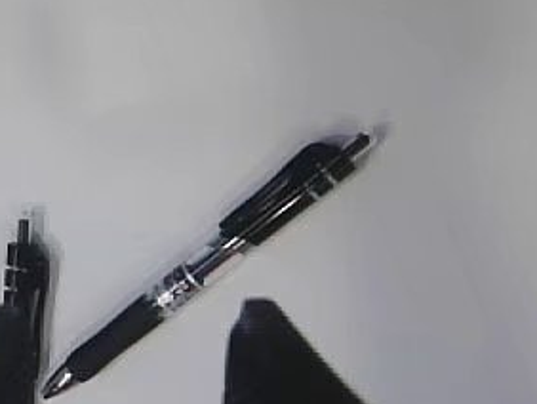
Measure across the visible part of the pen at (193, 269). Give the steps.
Real size ≈ 14.3 cm
Edge pixels: (45, 388), (363, 133)
Size in pixels = sqrt((363 - 45)^2 + (388 - 133)^2) = 408 px
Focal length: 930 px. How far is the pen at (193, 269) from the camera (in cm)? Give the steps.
Depth = focal length * real size / size in pixels = 930 * 14.3 / 408 = 32.6 cm
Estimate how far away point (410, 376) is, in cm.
30.5
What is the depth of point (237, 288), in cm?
32.2
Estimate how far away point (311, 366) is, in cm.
9.8
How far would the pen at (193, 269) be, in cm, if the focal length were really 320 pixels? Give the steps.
Depth = focal length * real size / size in pixels = 320 * 14.3 / 408 = 11.2 cm
